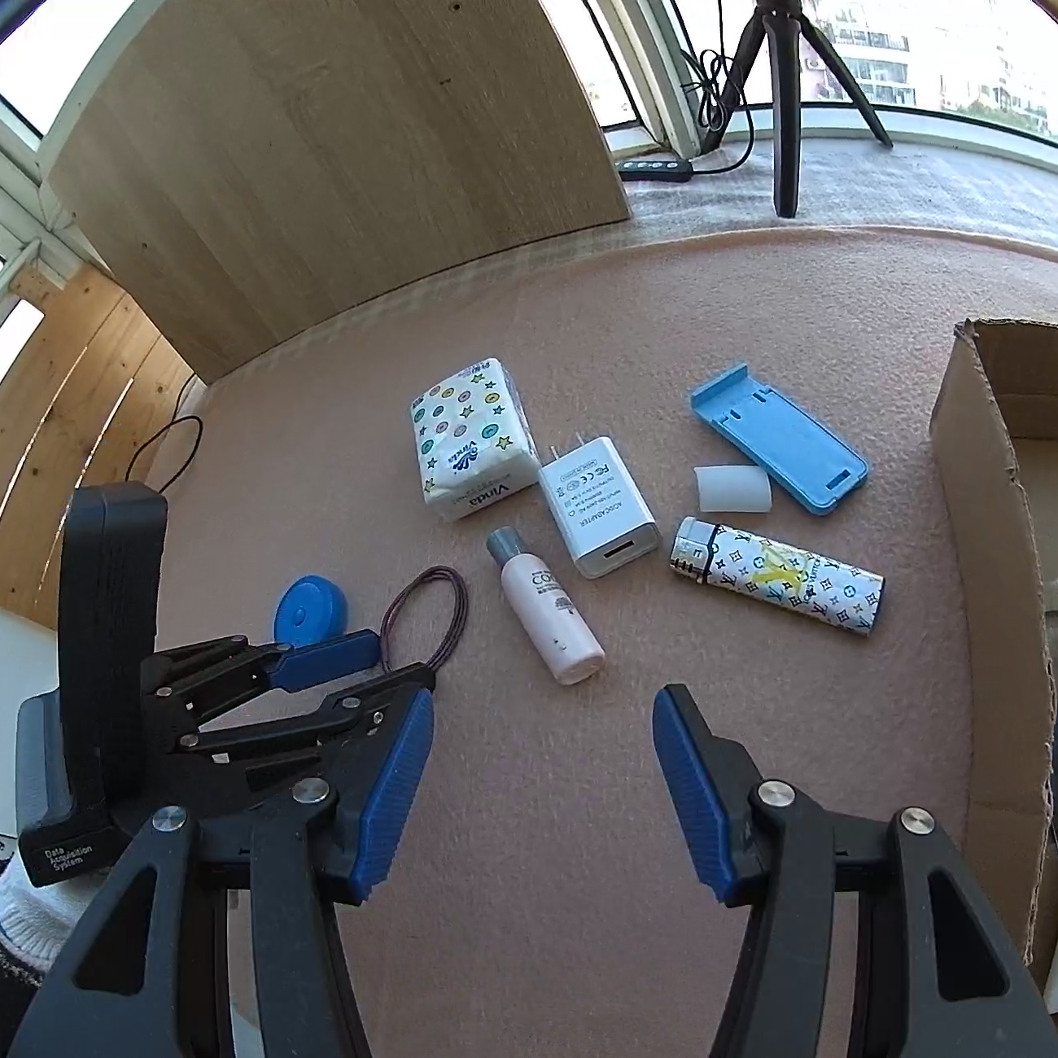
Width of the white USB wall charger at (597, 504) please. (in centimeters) 3.3 cm
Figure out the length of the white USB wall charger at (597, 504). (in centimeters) 5.0 cm
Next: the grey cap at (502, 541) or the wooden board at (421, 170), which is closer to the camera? the grey cap
